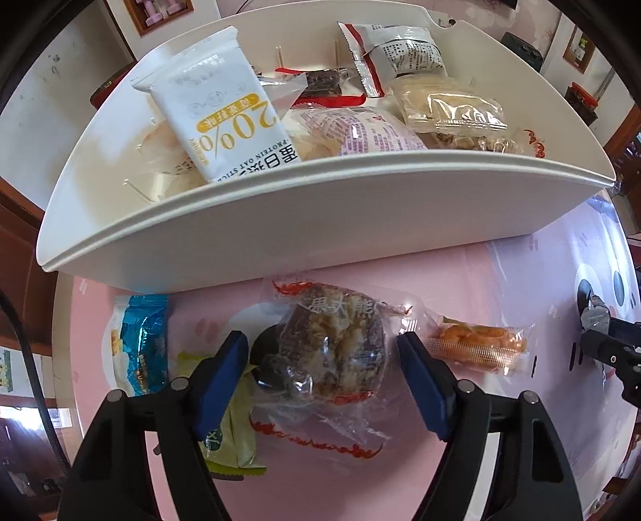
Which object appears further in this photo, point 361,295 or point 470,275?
point 470,275

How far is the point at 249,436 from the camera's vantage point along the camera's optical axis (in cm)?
9.8

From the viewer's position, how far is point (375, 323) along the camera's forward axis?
0.311 ft

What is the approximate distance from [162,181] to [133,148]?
0.133 ft

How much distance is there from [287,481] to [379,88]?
11.70 inches

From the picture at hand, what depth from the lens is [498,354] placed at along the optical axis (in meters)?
0.092

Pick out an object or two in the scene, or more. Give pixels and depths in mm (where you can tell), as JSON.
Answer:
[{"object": "blue foil packet", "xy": [140, 345], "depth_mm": 106}, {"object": "green packet", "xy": [232, 433], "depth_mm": 95}, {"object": "clear wrapper", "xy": [336, 353]}, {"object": "white bin", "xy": [320, 172], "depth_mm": 51}, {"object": "orange snack", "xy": [476, 345], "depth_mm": 96}]

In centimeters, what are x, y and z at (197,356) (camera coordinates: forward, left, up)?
(12.2, 6.8, -4.8)

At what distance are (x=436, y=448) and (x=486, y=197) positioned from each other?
0.411 ft

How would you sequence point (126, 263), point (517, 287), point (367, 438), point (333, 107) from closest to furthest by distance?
point (126, 263) → point (367, 438) → point (517, 287) → point (333, 107)

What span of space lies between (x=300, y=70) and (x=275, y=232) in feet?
0.775

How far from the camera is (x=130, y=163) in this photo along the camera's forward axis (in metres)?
0.129

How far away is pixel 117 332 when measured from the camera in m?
0.107

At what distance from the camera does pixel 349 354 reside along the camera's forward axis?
90 millimetres

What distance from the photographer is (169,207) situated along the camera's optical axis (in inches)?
1.99

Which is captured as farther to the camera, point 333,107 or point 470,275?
point 333,107

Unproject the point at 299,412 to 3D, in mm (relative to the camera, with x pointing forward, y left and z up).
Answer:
(98, 9, -63)

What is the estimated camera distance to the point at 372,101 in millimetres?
174
